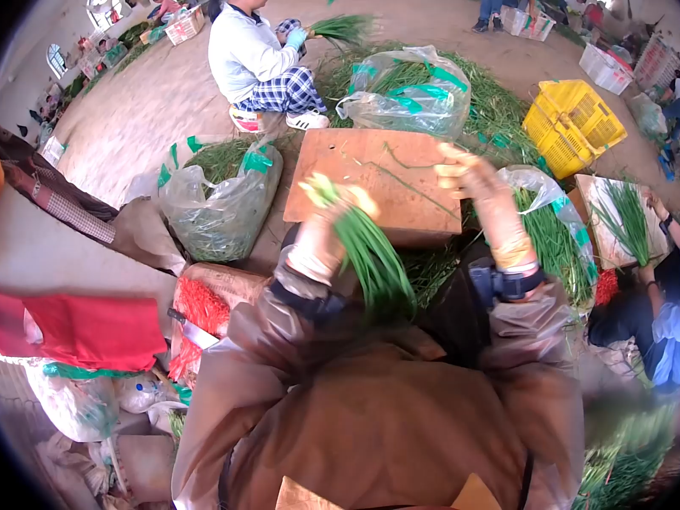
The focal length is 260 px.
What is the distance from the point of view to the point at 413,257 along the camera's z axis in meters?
0.878

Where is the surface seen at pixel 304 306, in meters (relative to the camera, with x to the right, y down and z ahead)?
(-0.050, 0.071, 0.358)

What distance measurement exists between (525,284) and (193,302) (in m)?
0.918

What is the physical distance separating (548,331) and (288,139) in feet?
4.258

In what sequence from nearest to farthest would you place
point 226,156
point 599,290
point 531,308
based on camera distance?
1. point 531,308
2. point 599,290
3. point 226,156

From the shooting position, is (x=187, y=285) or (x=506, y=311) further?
(x=187, y=285)

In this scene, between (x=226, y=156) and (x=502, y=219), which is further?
(x=226, y=156)

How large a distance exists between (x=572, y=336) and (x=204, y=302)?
149.0 centimetres

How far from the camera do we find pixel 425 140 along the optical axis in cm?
79.6

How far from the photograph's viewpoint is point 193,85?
145.9 cm

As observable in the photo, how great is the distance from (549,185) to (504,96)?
3.492ft

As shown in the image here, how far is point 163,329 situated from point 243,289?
40.9 cm

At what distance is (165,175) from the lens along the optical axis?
0.750 meters

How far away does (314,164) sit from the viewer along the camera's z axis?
0.794 metres

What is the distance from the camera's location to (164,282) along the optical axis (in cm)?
83.8

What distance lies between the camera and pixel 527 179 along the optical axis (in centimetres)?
70.9

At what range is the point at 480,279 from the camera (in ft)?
1.054

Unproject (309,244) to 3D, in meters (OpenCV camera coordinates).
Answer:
(-0.040, -0.013, 0.342)

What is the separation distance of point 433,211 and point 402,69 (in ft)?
2.570

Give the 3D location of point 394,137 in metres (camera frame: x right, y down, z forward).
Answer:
(0.179, -0.394, 0.802)

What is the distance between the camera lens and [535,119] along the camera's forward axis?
973 mm

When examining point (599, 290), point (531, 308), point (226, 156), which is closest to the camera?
point (531, 308)
